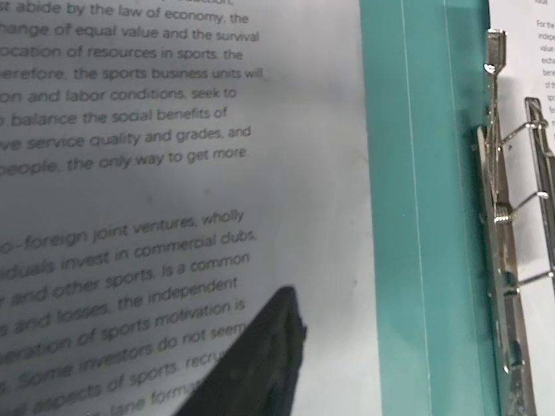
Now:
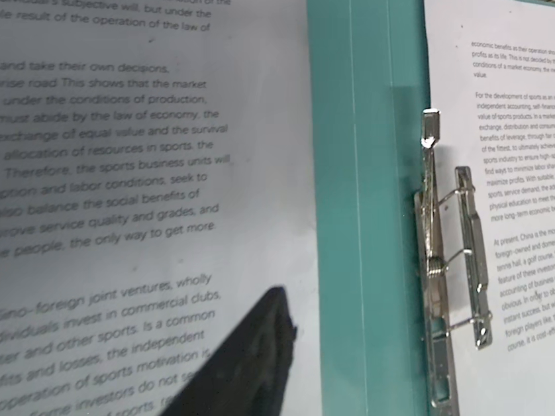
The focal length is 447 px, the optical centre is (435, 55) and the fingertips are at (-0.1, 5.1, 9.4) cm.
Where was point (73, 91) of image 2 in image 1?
out of view
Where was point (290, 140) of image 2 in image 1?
[334, 55]
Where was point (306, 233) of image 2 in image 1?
[356, 166]
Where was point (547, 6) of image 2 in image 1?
out of view
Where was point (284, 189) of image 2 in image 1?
[327, 114]
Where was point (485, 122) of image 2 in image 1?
[548, 55]
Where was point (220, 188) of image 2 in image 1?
[252, 108]
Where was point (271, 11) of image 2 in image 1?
out of view
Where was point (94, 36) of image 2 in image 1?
out of view
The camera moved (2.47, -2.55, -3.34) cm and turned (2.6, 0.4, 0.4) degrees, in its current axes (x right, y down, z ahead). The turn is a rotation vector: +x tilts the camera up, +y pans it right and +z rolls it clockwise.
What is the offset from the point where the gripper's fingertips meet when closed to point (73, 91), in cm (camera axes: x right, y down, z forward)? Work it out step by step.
In image 1: out of view, so can't triangulate
Estimated depth ≈ 15.5 cm
Right of the camera = (x - centre x) × depth / focal length = (73 - 435) × 15.5 / 447 = -12.6 cm
Down from the camera = (y - centre y) × depth / focal length = (91 - 55) × 15.5 / 447 = 1.2 cm
Offset = (right, down, depth) - fingertips = (-12.6, 1.2, 15.5) - (-0.1, 5.1, 9.4) = (-12.5, -3.9, 6.1) cm
Is that point where the fingertips would close? no
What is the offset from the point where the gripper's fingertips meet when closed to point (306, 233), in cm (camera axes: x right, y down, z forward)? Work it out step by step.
In image 1: (356, 166)
Lens distortion: small
Without the rotation = (356, 166) rotated by (-2.6, -0.4, -0.4) degrees = (353, 189)
Shift in x = 353 - 306 = 47 px
Pixels from centre = 353 - 435 = -82 px
Depth = (focal length × move right - pixels from centre × move ahead) / shift = (447 × 2.47 - (-82) × (-3.34)) / 47 = (1104.09 - 273.88) / 47 = 830.21 / 47 = 17.7 cm
Right of the camera ≈ -5.1 cm
Down from the camera ≈ 6.6 cm
Offset = (right, down, depth) - fingertips = (-5.1, 6.6, 17.7) - (-0.1, 5.1, 9.4) = (-5.0, 1.5, 8.3) cm
Is that point where the fingertips would close? no
